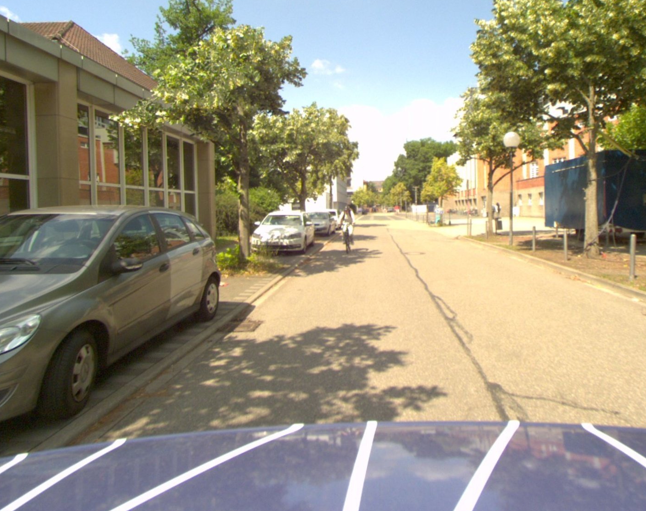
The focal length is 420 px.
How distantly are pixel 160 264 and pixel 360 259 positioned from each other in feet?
30.2

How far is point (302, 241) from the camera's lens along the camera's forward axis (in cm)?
1418

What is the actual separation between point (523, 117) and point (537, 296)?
7046 millimetres

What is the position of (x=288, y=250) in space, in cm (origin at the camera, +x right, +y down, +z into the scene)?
(-103, -20, 1383)

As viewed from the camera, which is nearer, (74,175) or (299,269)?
(74,175)

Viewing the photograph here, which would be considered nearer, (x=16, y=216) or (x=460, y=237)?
(x=16, y=216)

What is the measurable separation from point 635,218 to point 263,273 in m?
11.2

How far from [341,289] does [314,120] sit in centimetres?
1198

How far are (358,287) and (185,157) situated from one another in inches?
414

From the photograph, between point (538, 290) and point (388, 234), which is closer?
point (538, 290)

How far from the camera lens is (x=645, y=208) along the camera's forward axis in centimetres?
1177

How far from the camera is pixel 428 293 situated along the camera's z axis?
26.3ft

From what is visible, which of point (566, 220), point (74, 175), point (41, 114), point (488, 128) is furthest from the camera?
point (488, 128)

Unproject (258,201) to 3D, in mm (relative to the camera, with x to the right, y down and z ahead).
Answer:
(-3875, -3437, 26760)

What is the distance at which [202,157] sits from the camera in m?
16.1

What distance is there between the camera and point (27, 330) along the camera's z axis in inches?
129

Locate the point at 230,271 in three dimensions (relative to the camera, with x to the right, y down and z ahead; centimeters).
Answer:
(-218, 37, 1069)

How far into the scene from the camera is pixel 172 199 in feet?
54.8

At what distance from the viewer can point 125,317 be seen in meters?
4.20

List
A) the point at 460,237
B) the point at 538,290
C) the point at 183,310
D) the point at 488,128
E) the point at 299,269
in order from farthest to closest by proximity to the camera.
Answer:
1. the point at 460,237
2. the point at 488,128
3. the point at 299,269
4. the point at 538,290
5. the point at 183,310

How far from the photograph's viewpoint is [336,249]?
17083 mm

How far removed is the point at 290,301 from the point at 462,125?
14643 millimetres

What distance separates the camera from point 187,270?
557cm
